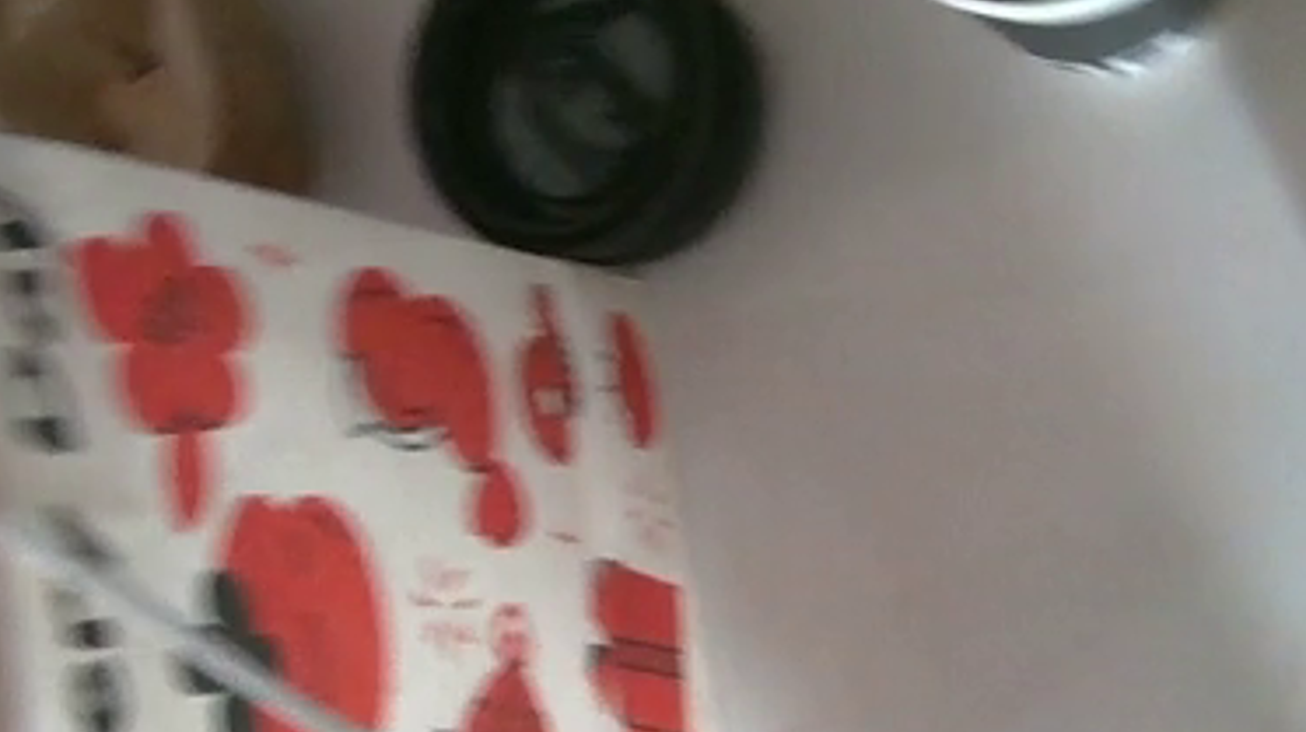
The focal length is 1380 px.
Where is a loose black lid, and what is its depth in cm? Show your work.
Pixel: (582, 89)
Opposite edges: (415, 48), (762, 134)
Size in pixels = sqrt((762 - 415)**2 + (134 - 48)**2) = 357 px
Actual size ~ 10.0 cm
Depth = focal length * actual size / size in pixels = 1380 * 10.0 / 357 = 38.7 cm
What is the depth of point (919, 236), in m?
0.397
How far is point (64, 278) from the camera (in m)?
0.215
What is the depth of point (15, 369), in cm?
20.0
